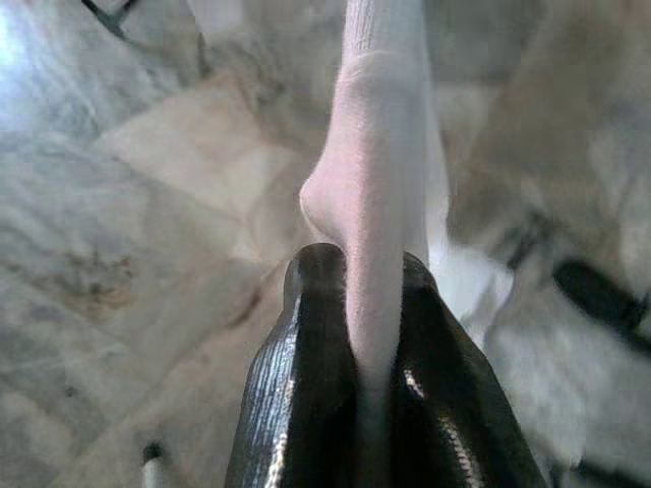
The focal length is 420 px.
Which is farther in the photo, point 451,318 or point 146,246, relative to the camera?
point 146,246

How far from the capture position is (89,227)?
32.12 inches

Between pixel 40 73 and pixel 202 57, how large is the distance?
38.9cm

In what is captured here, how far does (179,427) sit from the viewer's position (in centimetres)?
68.1

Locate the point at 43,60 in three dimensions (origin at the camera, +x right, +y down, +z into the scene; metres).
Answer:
(-0.651, -0.417, 0.929)

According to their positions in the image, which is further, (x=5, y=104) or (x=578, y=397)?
(x=5, y=104)

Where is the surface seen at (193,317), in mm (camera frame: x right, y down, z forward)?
(-238, 133, 723)

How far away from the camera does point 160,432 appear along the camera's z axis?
686 mm

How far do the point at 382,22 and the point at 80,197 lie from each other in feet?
3.031

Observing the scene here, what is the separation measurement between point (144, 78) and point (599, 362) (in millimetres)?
1013

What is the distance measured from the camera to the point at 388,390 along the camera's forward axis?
0.192 ft

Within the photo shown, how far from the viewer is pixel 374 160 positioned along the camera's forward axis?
0.065 metres

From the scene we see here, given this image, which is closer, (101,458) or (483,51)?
(101,458)

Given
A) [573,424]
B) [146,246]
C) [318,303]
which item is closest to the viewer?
[318,303]

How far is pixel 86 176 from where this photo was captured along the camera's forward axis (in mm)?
848

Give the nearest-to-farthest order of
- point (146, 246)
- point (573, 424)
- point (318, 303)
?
1. point (318, 303)
2. point (573, 424)
3. point (146, 246)

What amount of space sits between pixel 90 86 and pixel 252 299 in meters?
0.620

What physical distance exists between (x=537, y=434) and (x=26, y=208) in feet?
3.415

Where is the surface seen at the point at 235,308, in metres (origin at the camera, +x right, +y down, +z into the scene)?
(-0.162, 0.115, 0.715)

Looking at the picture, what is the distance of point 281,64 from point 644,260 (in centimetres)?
75.0

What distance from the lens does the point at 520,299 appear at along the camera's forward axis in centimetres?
65.9

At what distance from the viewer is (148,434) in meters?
0.688

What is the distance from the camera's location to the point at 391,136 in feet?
0.217
